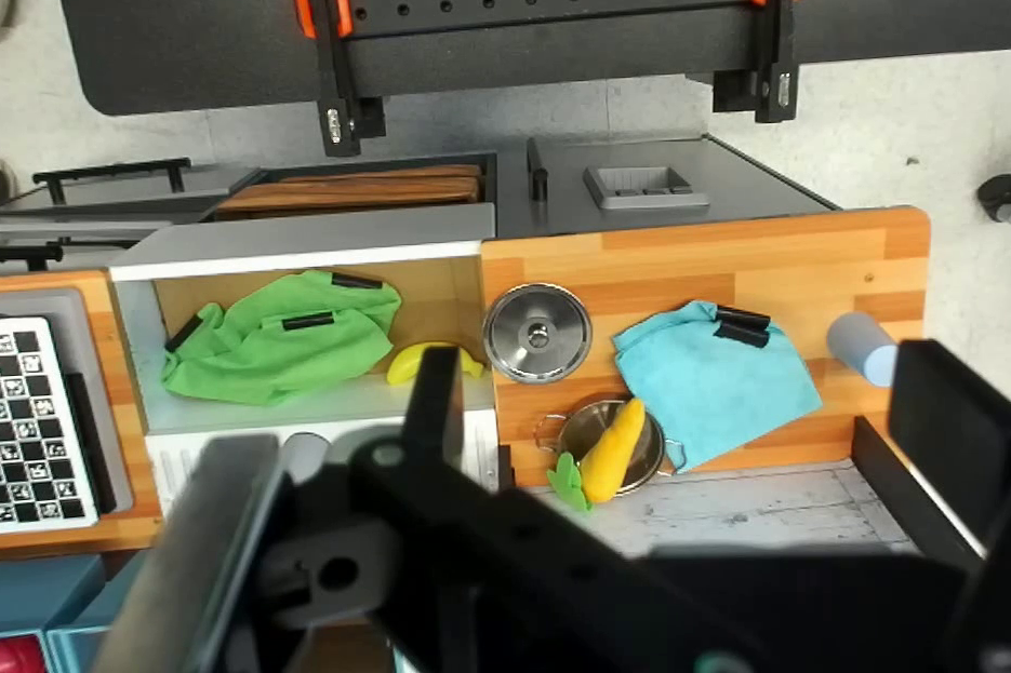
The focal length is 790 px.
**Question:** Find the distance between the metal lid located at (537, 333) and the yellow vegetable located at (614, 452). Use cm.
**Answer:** 12.9 centimetres

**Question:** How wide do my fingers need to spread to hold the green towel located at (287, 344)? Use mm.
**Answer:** 116 millimetres

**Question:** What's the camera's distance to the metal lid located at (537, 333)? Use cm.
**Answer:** 73.7 centimetres

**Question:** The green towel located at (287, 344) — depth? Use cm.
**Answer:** 80.7 centimetres

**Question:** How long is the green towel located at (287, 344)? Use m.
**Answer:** 0.253 metres

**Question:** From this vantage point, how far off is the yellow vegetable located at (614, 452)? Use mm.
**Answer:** 721 millimetres

